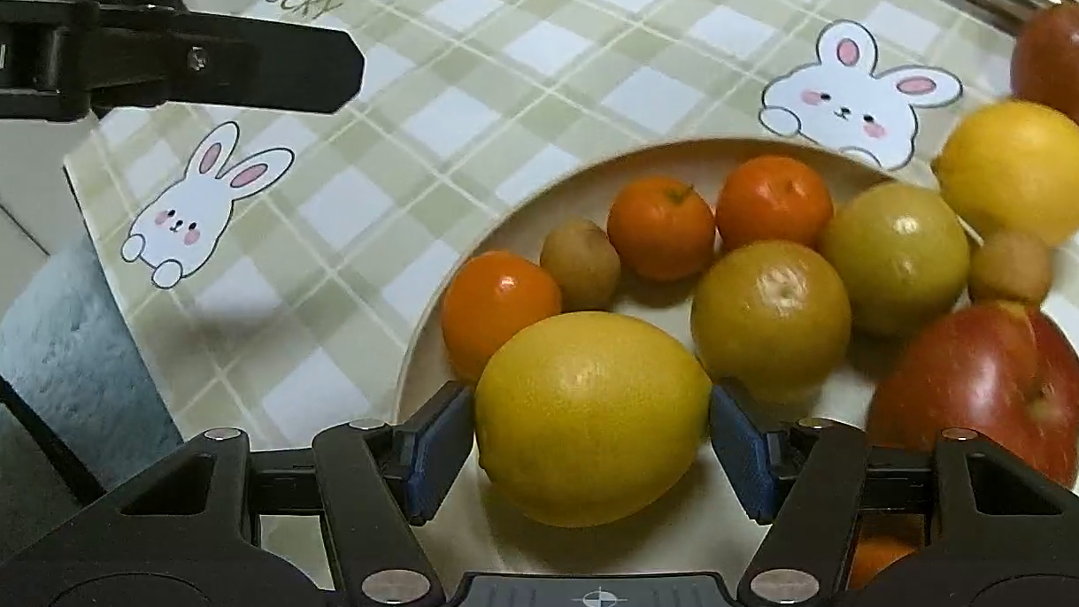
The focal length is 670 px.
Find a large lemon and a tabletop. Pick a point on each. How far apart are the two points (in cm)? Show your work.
Large lemon: pixel (592, 417), depth ≈ 12.5 cm
Tabletop: pixel (641, 19), depth ≈ 32.3 cm
Gap across the image ≈ 14.7 cm
Depth gap = 32.3 - 12.5 = 19.8 cm
Distance = sqrt(gap across the image^2 + depth gap^2) = sqrt(14.7^2 + 19.8^2) = 24.7 cm
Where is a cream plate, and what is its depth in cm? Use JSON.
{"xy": [425, 357], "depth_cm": 19.5}
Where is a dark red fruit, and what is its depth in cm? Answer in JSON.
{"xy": [1076, 67], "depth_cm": 21.5}
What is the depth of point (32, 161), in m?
0.91
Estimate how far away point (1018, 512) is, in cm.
7.0
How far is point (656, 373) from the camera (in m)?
0.13
